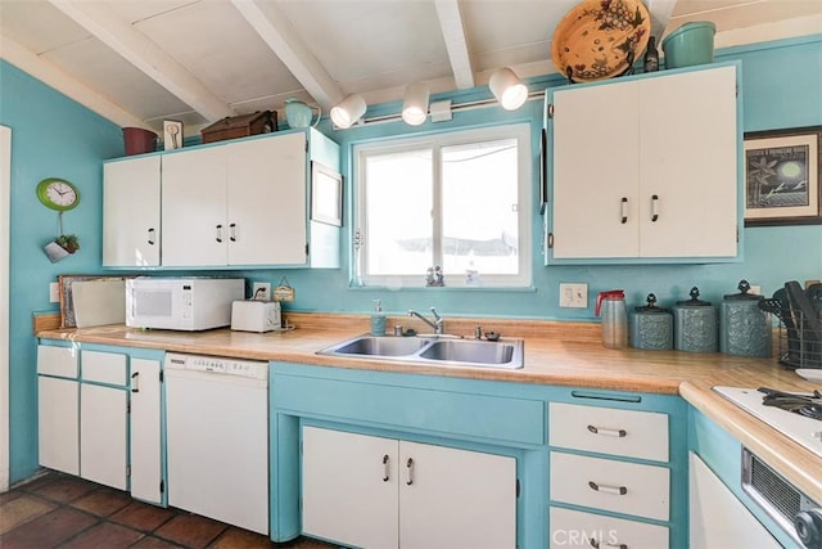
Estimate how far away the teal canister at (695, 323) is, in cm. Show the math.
Opposite edges: (695, 286), (695, 353)
True size ≈ 28.2 cm
Size in the image = 353 - 286 = 67 px
Focal length ≈ 350 px
Distance = focal length · true size / size in the image = 350 · 28.2 / 67 = 147.3 cm
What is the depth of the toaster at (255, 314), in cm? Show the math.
Opposite edges: (231, 314), (281, 318)
True size ≈ 30.1 cm
Size in the image = √((281 - 231)² + (318 - 314)²) = 50 px
Distance = focal length · true size / size in the image = 350 · 30.1 / 50 = 210.7 cm
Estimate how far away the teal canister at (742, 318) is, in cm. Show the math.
Opposite edges: (744, 279), (744, 357)
True size ≈ 31.0 cm
Size in the image = 357 - 279 = 78 px
Distance = focal length · true size / size in the image = 350 · 31.0 / 78 = 139.1 cm
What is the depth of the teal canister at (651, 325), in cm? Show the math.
Opposite edges: (651, 292), (651, 350)
True size ≈ 25.5 cm
Size in the image = 350 - 292 = 58 px
Distance = focal length · true size / size in the image = 350 · 25.5 / 58 = 153.9 cm
